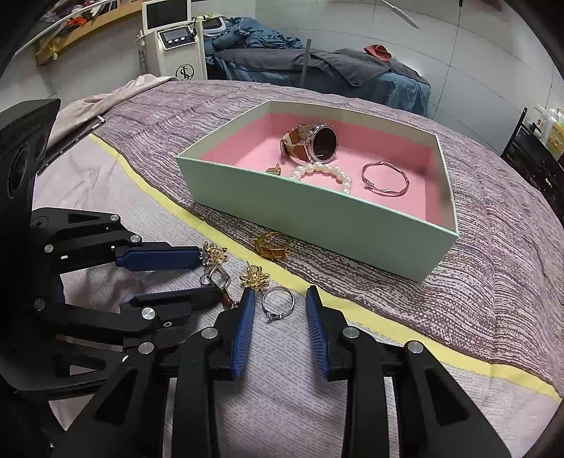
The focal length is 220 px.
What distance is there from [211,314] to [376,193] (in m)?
0.17

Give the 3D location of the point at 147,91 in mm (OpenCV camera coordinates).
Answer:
(-441, -479, 483)

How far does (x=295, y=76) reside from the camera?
79.5 cm

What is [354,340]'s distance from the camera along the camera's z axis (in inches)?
2.85

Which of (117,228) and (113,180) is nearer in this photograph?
(117,228)

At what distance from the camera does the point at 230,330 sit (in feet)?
0.27

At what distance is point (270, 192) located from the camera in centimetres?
12.9

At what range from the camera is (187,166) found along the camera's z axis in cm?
15.1

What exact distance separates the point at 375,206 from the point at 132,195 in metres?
0.23

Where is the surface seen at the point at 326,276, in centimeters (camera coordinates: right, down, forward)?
(2.8, 2.5, 13.3)

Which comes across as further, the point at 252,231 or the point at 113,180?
the point at 113,180

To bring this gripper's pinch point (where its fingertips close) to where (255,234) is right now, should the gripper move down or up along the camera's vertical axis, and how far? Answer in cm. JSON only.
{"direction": "up", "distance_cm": 3.9}

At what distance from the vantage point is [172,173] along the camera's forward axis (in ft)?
0.72

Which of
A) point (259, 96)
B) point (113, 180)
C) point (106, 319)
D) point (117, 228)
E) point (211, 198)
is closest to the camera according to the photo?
point (106, 319)

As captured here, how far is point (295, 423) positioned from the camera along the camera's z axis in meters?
0.08

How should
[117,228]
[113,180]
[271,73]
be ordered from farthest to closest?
[271,73] → [113,180] → [117,228]

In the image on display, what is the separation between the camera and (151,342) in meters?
0.06

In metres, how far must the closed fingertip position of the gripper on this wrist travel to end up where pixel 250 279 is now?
0.02

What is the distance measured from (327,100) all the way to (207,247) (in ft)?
1.21

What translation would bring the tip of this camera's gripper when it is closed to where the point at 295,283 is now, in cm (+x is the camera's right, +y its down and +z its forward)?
(0.7, -0.8, 0.2)

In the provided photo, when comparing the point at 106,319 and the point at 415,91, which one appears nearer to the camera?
the point at 106,319

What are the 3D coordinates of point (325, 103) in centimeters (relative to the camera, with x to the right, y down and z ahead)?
(7.9, -24.5, 33.6)

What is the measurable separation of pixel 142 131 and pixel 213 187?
0.27 meters

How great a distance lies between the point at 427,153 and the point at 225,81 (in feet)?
1.81

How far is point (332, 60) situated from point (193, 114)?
663 mm

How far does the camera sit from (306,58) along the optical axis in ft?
1.91

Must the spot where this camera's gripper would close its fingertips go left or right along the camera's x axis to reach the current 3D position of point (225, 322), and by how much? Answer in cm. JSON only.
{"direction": "left", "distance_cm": 2.6}
